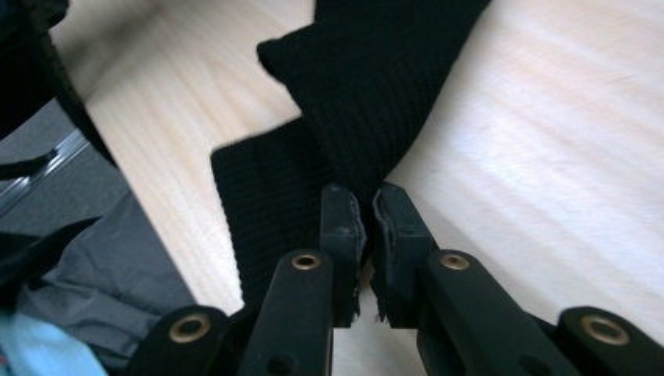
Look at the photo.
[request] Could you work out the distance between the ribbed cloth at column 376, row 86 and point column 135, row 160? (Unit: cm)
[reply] The 3D distance between the ribbed cloth at column 376, row 86 and point column 135, row 160 comes to 12.7 cm.
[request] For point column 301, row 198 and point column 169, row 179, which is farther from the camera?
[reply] Comparing point column 301, row 198 with point column 169, row 179, the object at greater depth is point column 169, row 179.
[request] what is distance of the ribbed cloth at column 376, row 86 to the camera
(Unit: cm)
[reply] The range from the camera to the ribbed cloth at column 376, row 86 is 11.3 cm.
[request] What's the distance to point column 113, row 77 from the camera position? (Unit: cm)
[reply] In camera coordinates, point column 113, row 77 has a depth of 19.8 cm.
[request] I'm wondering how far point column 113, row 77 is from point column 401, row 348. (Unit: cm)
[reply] A straight line from point column 401, row 348 to point column 113, row 77 would be 21.0 cm long.
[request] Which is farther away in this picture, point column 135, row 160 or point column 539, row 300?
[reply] For point column 135, row 160 versus point column 539, row 300, the deeper object is point column 135, row 160.
